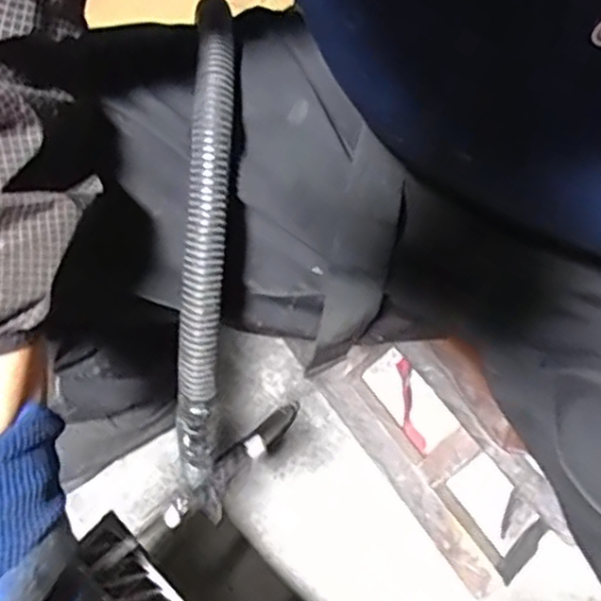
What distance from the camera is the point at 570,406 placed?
393 millimetres

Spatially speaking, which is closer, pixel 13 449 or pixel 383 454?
pixel 13 449

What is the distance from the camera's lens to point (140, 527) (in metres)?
0.67

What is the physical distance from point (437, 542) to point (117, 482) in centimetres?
28.8

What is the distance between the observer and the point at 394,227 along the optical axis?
1.238 ft

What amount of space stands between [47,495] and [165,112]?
0.19 m

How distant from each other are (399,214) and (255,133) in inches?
3.40

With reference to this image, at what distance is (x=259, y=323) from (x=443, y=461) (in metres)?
0.29

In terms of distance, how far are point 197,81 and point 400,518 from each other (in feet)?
1.53

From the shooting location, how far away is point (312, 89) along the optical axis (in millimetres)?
384

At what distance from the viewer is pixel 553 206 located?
0.27 meters

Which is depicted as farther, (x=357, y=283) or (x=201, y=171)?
(x=357, y=283)

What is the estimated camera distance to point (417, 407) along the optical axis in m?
0.72

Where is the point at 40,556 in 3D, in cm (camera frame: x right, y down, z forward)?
(-10.6, 10.4, 29.4)

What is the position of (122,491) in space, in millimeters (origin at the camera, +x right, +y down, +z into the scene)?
(-167, 178, 679)

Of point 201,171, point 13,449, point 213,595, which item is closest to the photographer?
point 13,449

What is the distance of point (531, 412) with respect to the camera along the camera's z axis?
415 millimetres

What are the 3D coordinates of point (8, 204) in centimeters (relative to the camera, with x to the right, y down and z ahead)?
(-11.1, -3.6, 26.2)

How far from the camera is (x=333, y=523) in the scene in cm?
68.1

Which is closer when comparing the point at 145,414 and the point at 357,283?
the point at 357,283

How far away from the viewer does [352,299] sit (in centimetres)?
41.3

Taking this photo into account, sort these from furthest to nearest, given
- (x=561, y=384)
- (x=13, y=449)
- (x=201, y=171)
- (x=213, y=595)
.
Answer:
(x=213, y=595), (x=561, y=384), (x=201, y=171), (x=13, y=449)

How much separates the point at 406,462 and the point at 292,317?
0.923ft
